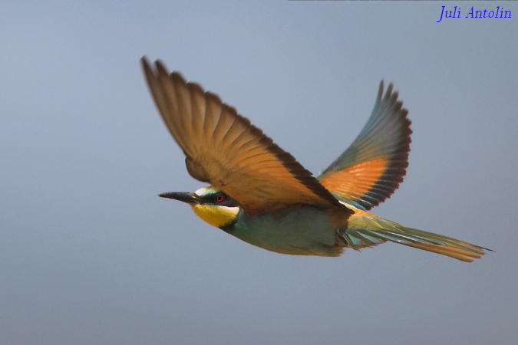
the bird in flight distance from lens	61.5 centimeters
